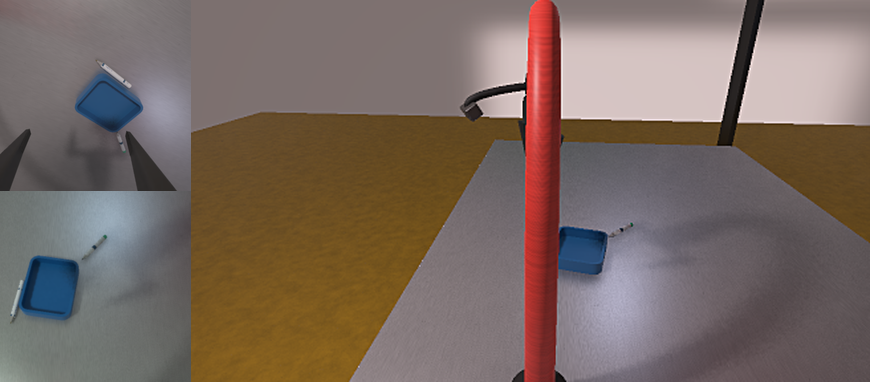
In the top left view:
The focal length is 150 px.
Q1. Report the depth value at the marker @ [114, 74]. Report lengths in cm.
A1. Looks like 38.8 cm.

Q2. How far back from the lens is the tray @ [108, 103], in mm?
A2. 445 mm, roughly.

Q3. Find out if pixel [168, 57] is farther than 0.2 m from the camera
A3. yes

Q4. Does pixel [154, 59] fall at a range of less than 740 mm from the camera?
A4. yes

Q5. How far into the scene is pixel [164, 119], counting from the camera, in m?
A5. 0.480 m from the camera.

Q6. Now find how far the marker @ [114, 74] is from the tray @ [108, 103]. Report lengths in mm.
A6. Roughly 96 mm in a straight line.

